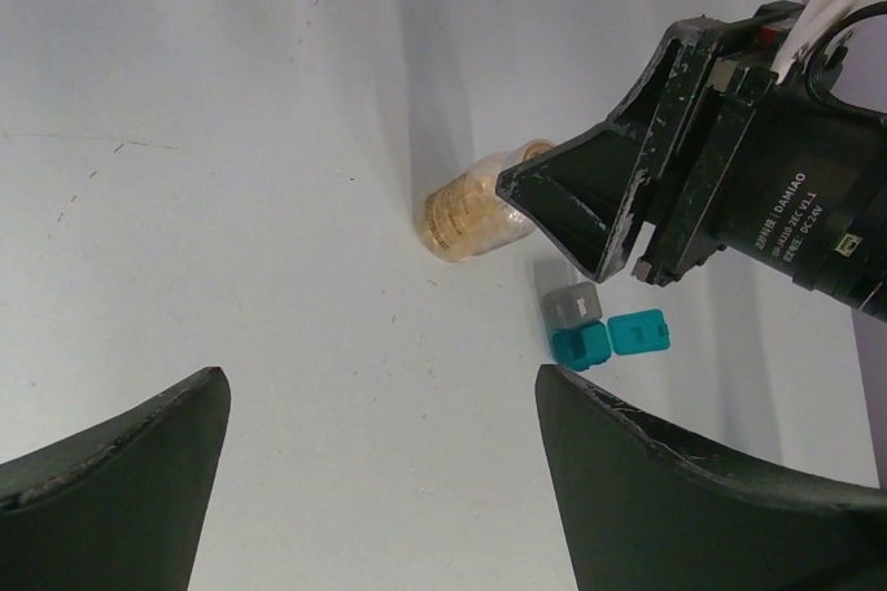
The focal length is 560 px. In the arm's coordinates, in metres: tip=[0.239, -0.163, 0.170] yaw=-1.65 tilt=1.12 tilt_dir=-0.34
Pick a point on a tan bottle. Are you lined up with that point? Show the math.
Tan bottle: pixel (468, 223)
Where the gripper would land if lowered straight down: (238, 398)
Offset right in the picture ≈ 0.112 m
Offset up in the picture ≈ 0.097 m
Picture right, in the arm's axes = (cos(yaw), sin(yaw)) = (cos(-1.65), sin(-1.65)) = (-0.079, -0.997)
Picture up, in the arm's axes = (-sin(yaw), cos(yaw)) = (0.997, -0.079)
Move = offset right × picture right + offset up × picture up = 0.112 × (-0.079, -0.997) + 0.097 × (0.997, -0.079) = (0.088, -0.119) m
Target = tip + move = (0.239, -0.163) + (0.088, -0.119) = (0.327, -0.282) m
Distance to move = √(0.088² + (-0.119)²) = 0.148 m
Lined up (within 0.02 m)? 0.148 ≥ 0.02, so no
